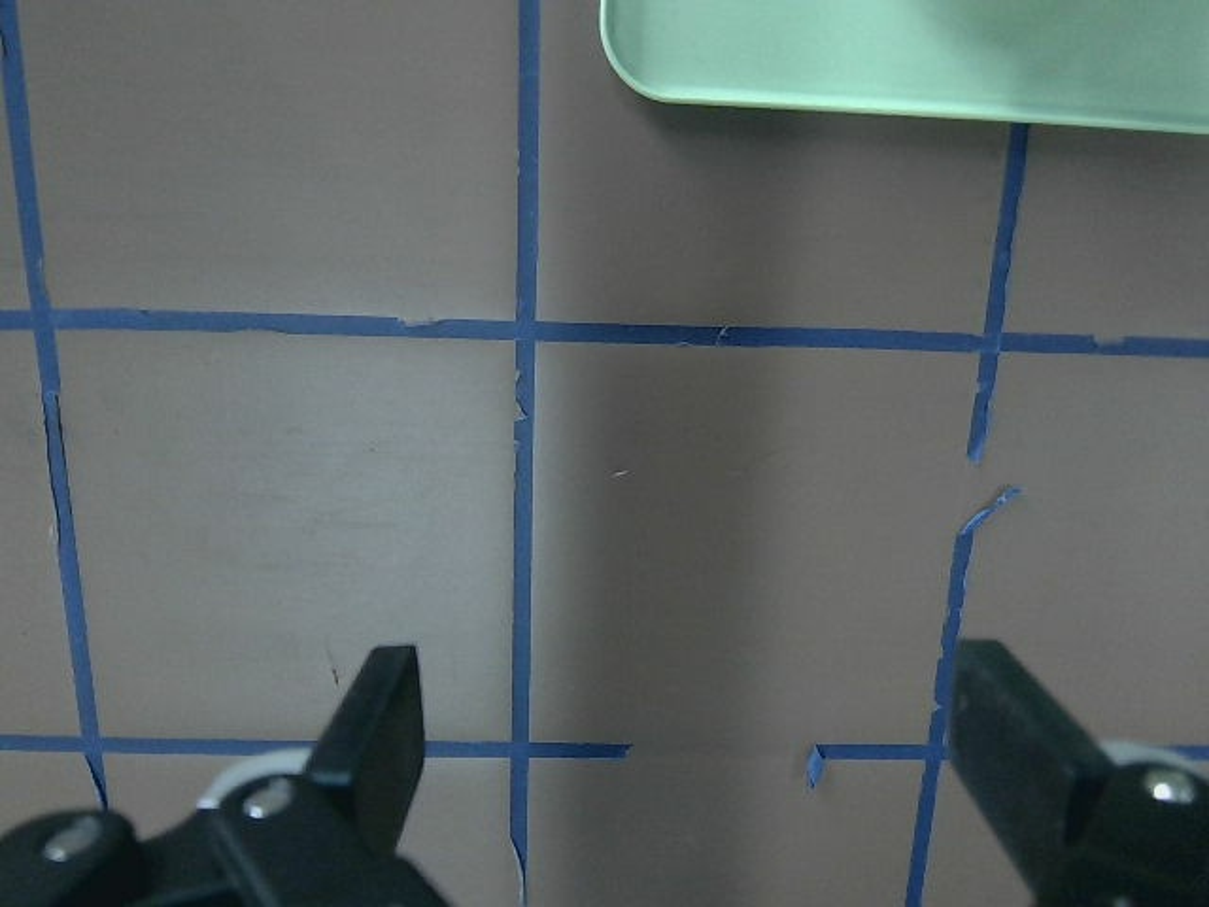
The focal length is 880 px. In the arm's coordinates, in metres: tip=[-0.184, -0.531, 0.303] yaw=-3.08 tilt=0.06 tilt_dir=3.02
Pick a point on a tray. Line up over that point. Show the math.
Tray: at (1123, 65)
Going straight down, the gripper lands at: (623, 399)
Error right in the picture ≈ 0.243 m
Error up in the picture ≈ 0.159 m
Picture right, in the arm's axes = (cos(yaw), sin(yaw)) = (cos(-3.08), sin(-3.08)) = (-0.998, -0.062)
Picture up, in the arm's axes = (-sin(yaw), cos(yaw)) = (0.062, -0.998)
Move = error right × picture right + error up × picture up = 0.243 × (-0.998, -0.062) + 0.159 × (0.062, -0.998) = (-0.233, -0.174) m
Target = tip + move = (-0.184, -0.531) + (-0.233, -0.174) = (-0.417, -0.705) m
Length of the move = √((-0.233)² + (-0.174)²) = 0.291 m
Lined up before the move (within 0.02 m)? 0.291 ≥ 0.02, so no
